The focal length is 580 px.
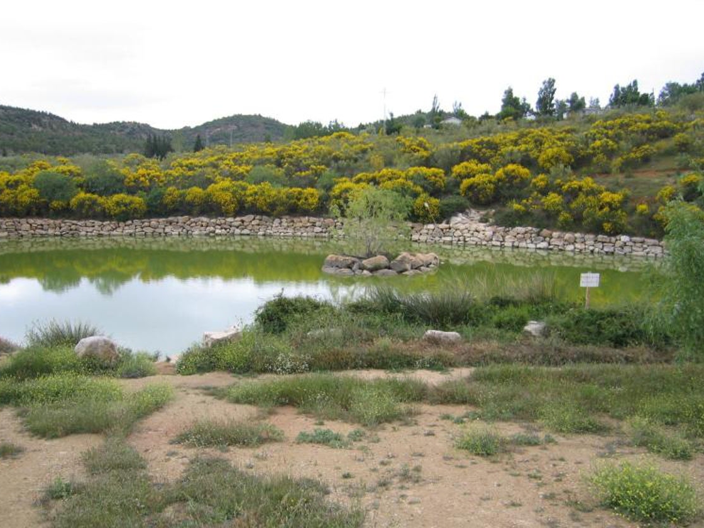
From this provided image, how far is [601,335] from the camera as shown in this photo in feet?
30.4

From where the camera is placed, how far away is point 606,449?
5.09 metres

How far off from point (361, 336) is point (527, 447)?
439 cm

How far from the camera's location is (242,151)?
149 ft

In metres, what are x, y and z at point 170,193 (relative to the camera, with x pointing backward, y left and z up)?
(-34.30, 10.84, 4.21)

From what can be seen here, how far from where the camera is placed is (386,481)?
4436 mm

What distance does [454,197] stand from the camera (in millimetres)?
31287

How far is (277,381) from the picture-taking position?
23.4ft

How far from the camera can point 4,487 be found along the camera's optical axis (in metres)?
4.38

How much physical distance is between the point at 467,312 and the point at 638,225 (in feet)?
60.6

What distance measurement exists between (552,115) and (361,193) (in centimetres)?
3210

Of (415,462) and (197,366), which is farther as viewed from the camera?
(197,366)

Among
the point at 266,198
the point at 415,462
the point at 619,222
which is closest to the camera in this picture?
the point at 415,462

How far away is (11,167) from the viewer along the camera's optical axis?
4006cm

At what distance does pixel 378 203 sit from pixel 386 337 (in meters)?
13.0

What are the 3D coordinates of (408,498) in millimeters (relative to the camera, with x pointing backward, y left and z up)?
(-4155, -409, -1689)

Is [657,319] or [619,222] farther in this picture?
[619,222]

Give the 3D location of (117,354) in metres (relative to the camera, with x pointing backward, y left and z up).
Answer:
(-8.77, 3.57, -1.38)

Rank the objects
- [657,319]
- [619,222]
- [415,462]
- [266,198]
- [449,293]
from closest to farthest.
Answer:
[415,462] → [657,319] → [449,293] → [619,222] → [266,198]

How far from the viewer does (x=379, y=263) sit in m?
20.2

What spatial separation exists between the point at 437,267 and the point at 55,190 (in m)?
23.9

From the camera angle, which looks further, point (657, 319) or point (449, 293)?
point (449, 293)

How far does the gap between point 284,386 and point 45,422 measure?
8.12 ft
